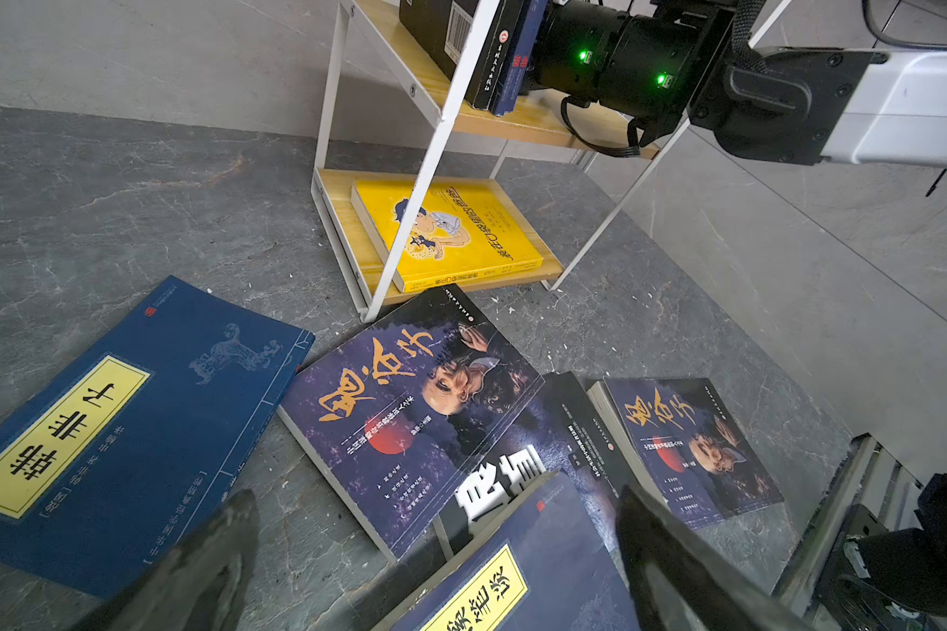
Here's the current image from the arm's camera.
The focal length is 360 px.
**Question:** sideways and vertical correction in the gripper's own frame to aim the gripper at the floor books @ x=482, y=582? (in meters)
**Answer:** right: 0.028; down: 0.167

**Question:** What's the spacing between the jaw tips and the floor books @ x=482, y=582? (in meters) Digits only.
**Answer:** 0.185

